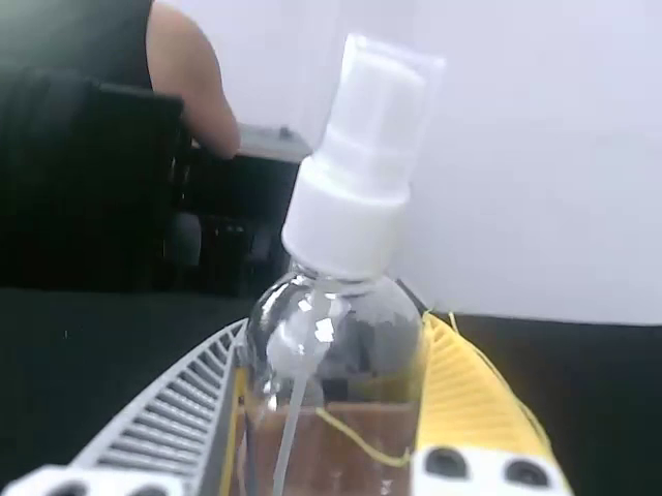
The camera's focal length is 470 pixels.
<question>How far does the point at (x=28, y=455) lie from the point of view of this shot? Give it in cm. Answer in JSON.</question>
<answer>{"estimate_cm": 25.3}</answer>
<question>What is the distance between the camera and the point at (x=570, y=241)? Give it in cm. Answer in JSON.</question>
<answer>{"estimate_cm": 86.3}</answer>
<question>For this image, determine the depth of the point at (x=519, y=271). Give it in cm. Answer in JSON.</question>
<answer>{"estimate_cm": 98.2}</answer>
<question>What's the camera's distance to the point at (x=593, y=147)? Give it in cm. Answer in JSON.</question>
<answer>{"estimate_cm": 82.7}</answer>
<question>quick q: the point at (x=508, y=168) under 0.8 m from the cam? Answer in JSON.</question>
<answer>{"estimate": false}</answer>
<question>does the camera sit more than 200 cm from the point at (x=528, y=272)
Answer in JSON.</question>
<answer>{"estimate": false}</answer>
